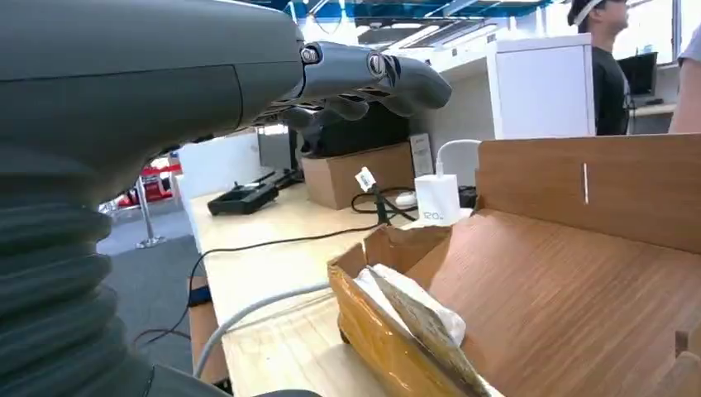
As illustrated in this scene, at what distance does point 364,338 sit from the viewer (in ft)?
0.734

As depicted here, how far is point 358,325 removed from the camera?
229 millimetres

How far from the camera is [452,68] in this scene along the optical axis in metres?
0.526

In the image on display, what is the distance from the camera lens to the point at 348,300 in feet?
0.773

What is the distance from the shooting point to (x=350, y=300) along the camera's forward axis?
230 mm

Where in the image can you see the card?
[411, 307]
